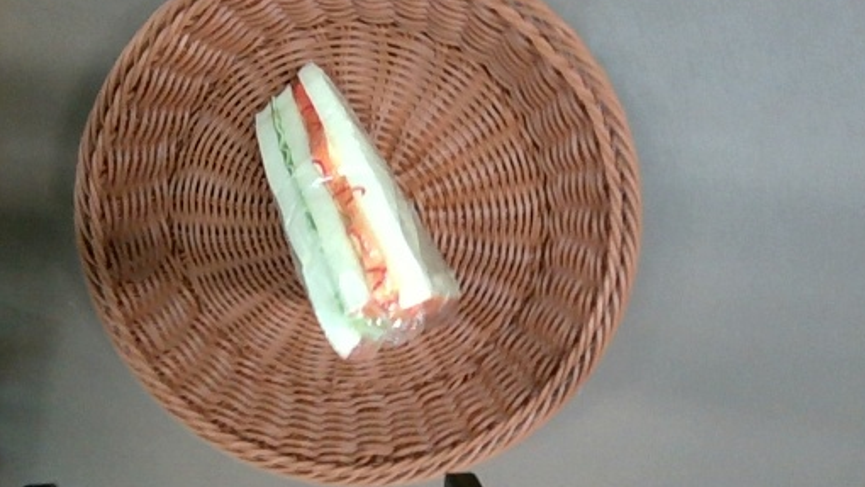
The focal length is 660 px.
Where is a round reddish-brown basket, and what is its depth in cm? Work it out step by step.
Location: (533, 94)
Endpoints: (136, 372), (582, 45)
Size in pixels = sqrt((582 - 136)**2 + (372 - 45)**2) = 553 px
Real size ~ 28.6 cm
Depth = focal length * real size / size in pixels = 660 * 28.6 / 553 = 34.1 cm
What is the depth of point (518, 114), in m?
0.359
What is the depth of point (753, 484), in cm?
42.1
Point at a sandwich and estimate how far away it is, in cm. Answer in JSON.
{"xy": [350, 218], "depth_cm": 28.9}
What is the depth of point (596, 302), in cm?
33.5
